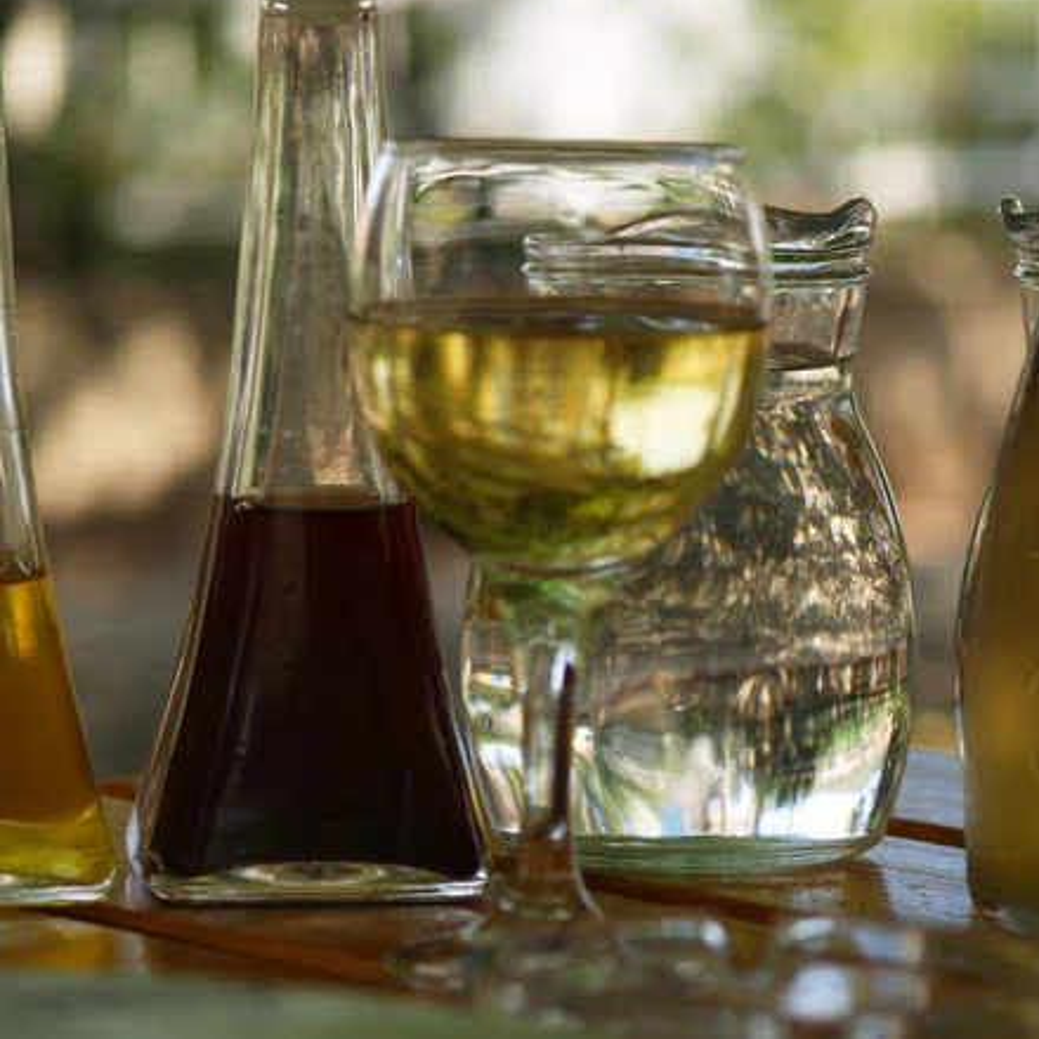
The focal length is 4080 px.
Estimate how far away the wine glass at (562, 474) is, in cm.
74.0
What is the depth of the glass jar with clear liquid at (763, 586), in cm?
84.5
